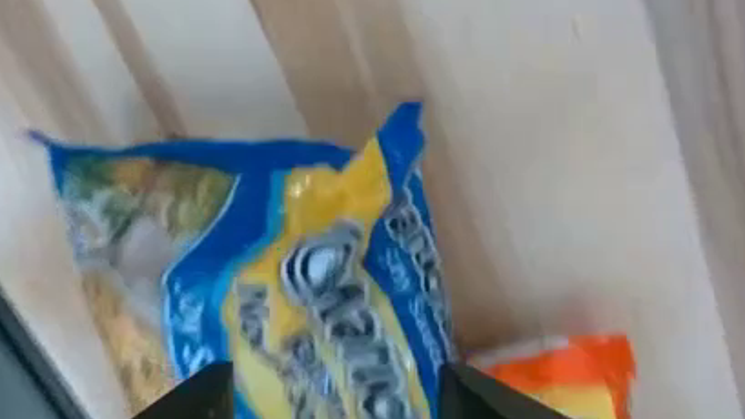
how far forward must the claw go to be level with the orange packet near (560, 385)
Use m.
0.049 meters

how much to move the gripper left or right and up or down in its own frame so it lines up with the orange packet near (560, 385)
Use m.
0.066 meters to the right, then 0.028 meters down

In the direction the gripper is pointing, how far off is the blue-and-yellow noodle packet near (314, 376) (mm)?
33 millimeters

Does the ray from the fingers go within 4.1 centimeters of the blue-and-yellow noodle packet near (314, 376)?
yes

